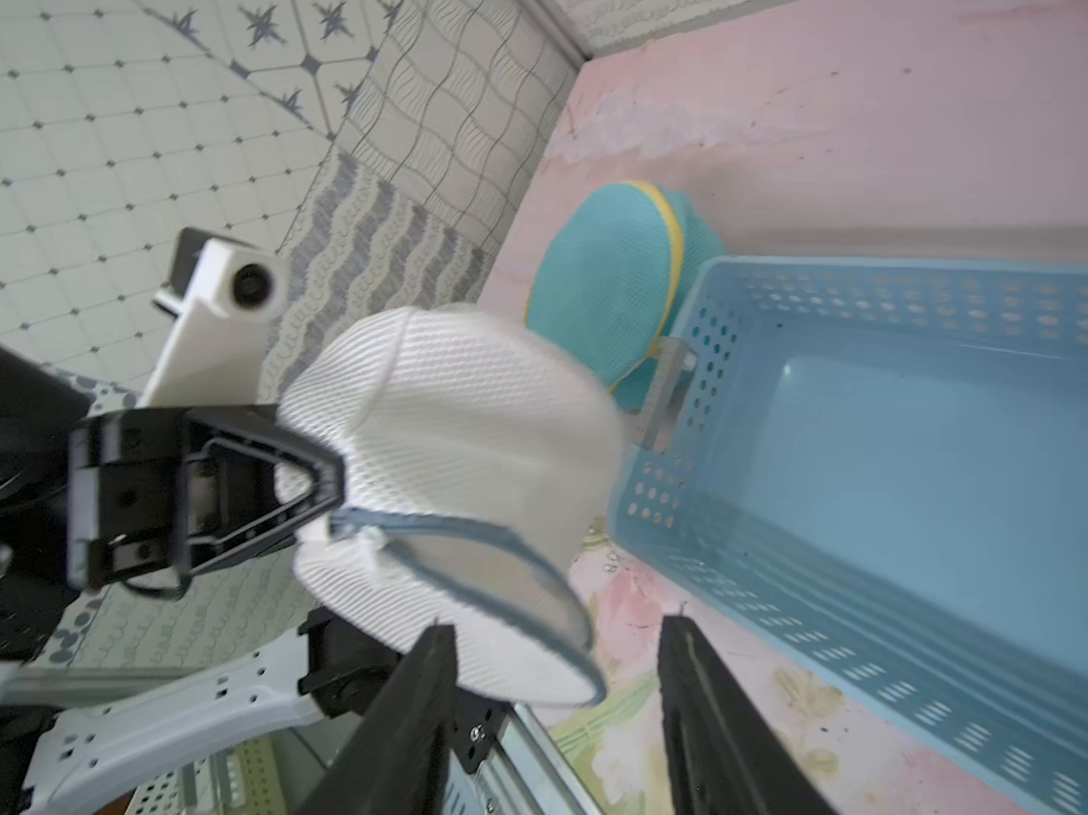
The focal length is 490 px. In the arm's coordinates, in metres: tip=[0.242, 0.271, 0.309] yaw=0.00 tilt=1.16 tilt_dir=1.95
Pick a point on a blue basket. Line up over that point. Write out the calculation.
Blue basket: pixel (952, 483)
Where the gripper would land: (853, 677)
Error right in the image ≈ 0.064 m
Error up in the image ≈ 0.094 m
Image right, in the arm's axes = (cos(yaw), sin(yaw)) = (cos(0.00), sin(0.00)) = (1.000, 0.000)
Image up, in the arm's axes = (-sin(yaw), cos(yaw)) = (0.000, 1.000)
Move = error right · image right + error up · image up = 0.064 · (1.000, 0.000) + 0.094 · (0.000, 1.000) = (0.064, 0.094) m
Target = tip + move = (0.242, 0.271) + (0.064, 0.094) = (0.306, 0.365) m
Length of the move = √(0.064² + 0.094²) = 0.114 m
Lined up already (within 0.02 m)? 0.114 ≥ 0.02, so no
